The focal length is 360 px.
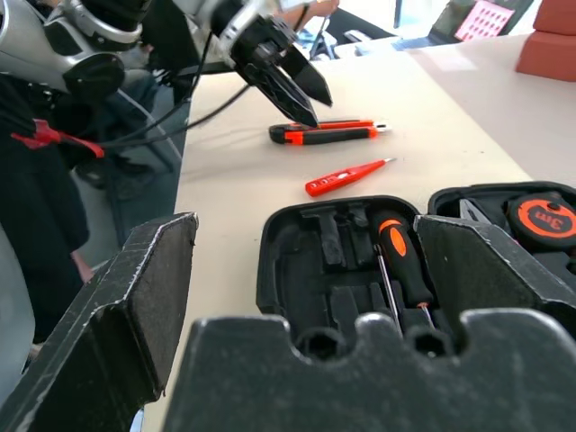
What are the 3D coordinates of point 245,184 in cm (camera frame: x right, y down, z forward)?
(-4.5, -3.2, 40.2)

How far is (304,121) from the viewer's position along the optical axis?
1.277 feet

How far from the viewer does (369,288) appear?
26.8 cm

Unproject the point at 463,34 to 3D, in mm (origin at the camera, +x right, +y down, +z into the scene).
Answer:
(504, -503, 1001)

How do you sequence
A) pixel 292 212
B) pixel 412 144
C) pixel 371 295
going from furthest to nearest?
pixel 412 144 > pixel 292 212 > pixel 371 295

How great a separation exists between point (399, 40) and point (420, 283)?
1.094 m

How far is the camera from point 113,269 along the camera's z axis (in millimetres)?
64

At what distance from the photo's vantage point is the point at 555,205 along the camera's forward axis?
0.300 metres

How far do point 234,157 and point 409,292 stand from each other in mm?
273

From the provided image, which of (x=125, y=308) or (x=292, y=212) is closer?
(x=125, y=308)

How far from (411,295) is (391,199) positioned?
0.098 meters

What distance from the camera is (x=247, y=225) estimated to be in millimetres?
355

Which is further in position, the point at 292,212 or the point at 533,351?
the point at 292,212

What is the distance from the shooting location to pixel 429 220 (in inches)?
3.80

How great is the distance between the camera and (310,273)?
0.295 meters

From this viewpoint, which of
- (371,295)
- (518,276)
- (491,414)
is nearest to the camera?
(491,414)

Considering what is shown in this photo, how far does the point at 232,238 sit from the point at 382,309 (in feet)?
0.513

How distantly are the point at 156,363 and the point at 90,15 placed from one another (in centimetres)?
36.4

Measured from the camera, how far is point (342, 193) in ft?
1.230

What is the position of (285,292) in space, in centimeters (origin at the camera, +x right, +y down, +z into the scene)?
(0.0, 6.3, 28.0)

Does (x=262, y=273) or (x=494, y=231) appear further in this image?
(x=262, y=273)

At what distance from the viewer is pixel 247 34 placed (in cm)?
34.1

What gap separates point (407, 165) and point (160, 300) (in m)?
0.378
